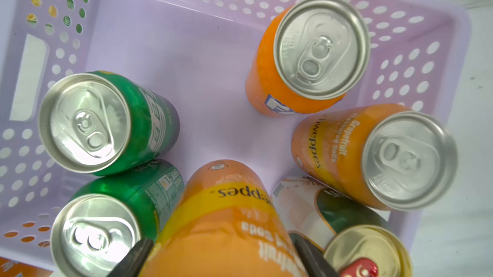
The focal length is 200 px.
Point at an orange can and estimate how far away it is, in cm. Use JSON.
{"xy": [310, 62], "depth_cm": 11.4}
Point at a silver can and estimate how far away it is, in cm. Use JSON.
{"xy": [95, 232], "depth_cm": 11.8}
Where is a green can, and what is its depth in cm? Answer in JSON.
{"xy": [109, 125], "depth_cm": 11.7}
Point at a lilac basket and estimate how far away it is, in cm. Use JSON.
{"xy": [165, 20], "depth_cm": 22.4}
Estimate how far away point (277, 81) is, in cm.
11.8
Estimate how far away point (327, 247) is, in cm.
11.8
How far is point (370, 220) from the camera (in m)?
0.12
